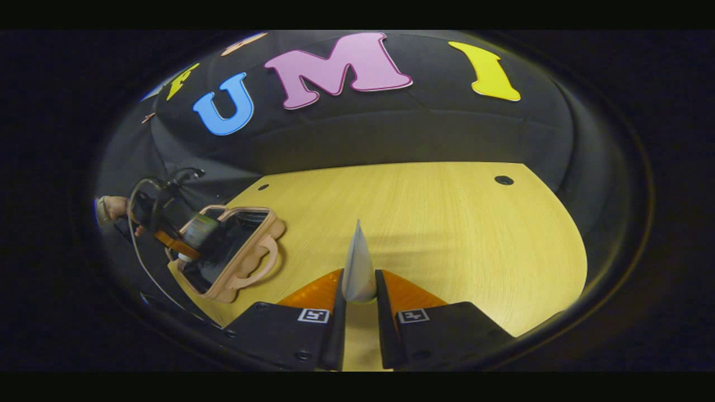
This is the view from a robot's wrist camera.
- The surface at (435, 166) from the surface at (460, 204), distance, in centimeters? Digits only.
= 21.8
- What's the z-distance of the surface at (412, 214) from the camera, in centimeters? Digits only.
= 33.9
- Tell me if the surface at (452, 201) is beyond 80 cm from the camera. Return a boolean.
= False
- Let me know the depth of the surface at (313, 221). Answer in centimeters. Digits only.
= 38.8
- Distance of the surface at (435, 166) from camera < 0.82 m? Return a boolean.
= True
